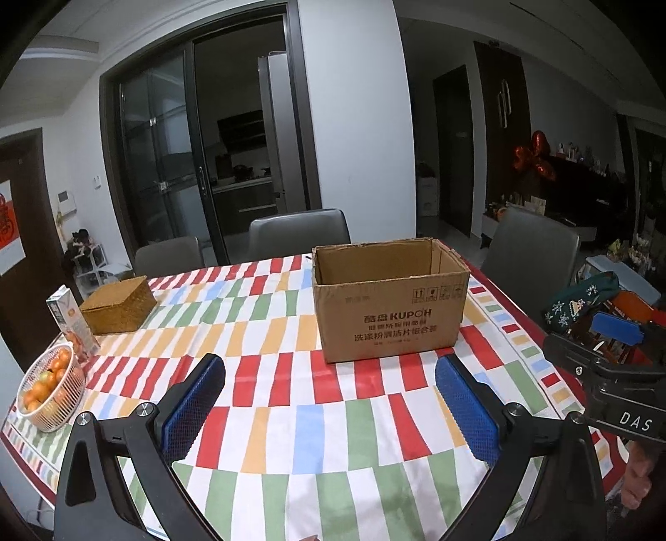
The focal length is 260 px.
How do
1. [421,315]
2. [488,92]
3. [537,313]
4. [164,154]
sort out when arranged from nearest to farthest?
[421,315] < [537,313] < [164,154] < [488,92]

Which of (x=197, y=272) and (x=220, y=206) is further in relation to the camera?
(x=220, y=206)

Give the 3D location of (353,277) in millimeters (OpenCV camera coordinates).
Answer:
(44, -10, 489)

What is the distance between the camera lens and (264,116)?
4.628ft

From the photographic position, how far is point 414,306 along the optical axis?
35.2 centimetres

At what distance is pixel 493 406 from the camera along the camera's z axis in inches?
2.68

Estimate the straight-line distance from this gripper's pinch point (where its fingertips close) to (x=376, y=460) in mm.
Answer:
228

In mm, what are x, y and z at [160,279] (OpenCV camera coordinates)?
(-638, -16, 812)

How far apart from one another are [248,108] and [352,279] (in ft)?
11.374

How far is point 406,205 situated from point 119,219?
6.827 feet

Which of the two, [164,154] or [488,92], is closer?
[164,154]

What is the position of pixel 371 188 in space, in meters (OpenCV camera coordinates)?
(0.249, -0.570, 1.452)

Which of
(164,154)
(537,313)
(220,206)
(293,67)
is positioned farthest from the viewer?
(220,206)

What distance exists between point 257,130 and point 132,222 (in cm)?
221.4

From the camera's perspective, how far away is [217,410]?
33.5 cm

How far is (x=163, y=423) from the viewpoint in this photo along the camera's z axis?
61mm

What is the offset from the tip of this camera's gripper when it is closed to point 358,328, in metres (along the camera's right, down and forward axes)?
(0.042, 0.031, 0.239)

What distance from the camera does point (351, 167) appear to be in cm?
138.6

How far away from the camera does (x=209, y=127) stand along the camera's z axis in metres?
2.837

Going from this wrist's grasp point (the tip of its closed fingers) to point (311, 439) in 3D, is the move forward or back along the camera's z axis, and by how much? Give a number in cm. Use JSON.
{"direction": "forward", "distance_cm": 16.2}

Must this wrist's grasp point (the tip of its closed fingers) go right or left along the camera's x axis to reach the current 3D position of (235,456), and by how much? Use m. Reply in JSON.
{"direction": "left", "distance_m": 0.126}

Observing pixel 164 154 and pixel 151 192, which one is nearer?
pixel 164 154

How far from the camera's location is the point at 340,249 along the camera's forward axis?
0.462m

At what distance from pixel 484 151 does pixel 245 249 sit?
9.587 ft

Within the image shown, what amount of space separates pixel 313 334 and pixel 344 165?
3.923 feet

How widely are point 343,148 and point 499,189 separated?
1880mm

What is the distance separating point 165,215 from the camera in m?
1.560
